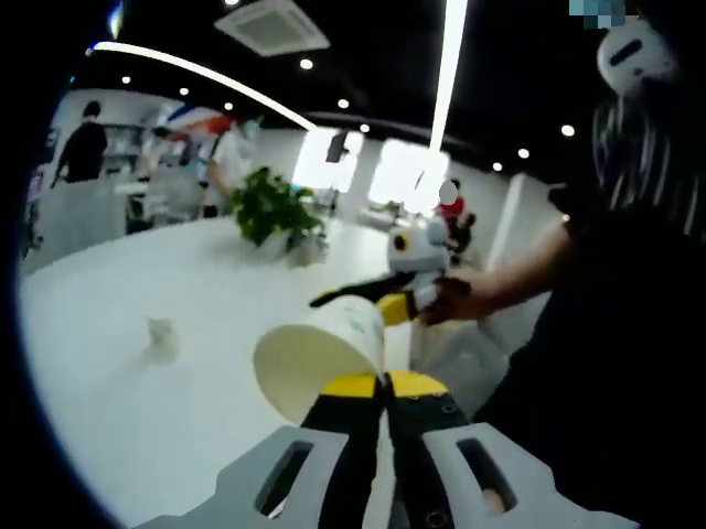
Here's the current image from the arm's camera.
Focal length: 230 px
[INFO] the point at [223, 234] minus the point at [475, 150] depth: -11.3 ft
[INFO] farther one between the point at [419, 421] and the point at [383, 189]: the point at [383, 189]
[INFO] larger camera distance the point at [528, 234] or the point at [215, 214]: the point at [528, 234]
